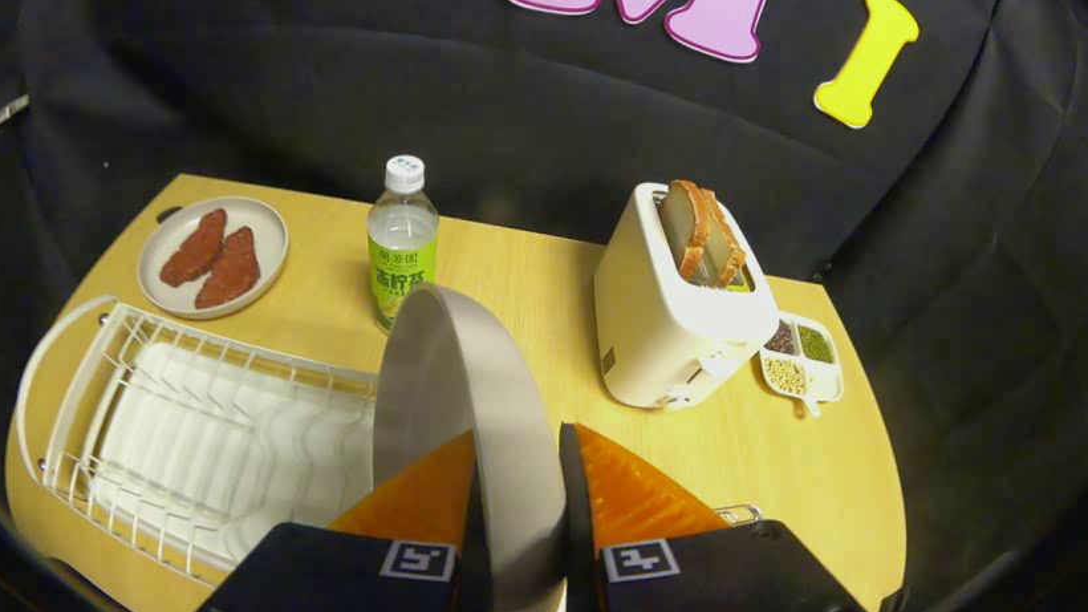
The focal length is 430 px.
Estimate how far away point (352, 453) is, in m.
0.304
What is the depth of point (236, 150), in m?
0.523
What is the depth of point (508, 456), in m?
0.100
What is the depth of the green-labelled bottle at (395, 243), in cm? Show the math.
True size ≈ 5.4 cm
Edge pixels: (369, 243), (437, 243)
Apparent size = 437 - 369 = 68 px
Depth = focal length · true size / apparent size = 430 · 5.4 / 68 = 34.1 cm
